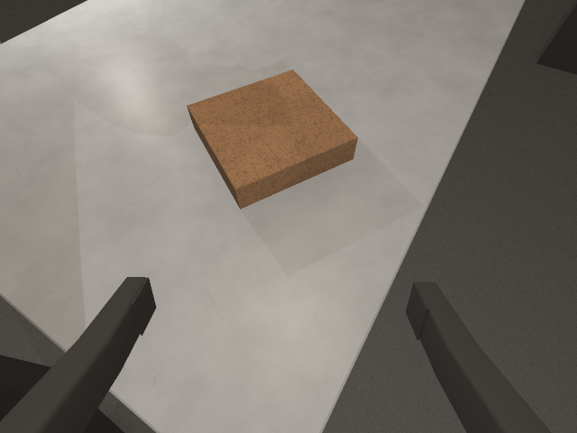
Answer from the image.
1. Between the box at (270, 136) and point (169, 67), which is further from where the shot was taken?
Point (169, 67).
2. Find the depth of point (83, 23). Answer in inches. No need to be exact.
23 inches.
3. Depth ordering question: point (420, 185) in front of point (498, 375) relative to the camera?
No.
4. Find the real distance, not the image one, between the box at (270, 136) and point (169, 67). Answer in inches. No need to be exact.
10 inches or so.
